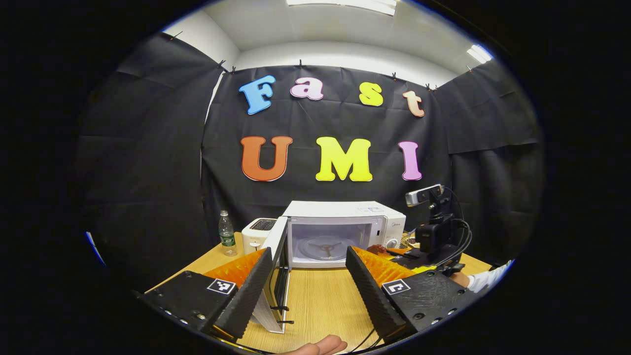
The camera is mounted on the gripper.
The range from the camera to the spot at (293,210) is 528 mm.
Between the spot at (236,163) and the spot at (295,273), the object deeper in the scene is the spot at (236,163).
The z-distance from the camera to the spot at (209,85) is 693 mm.
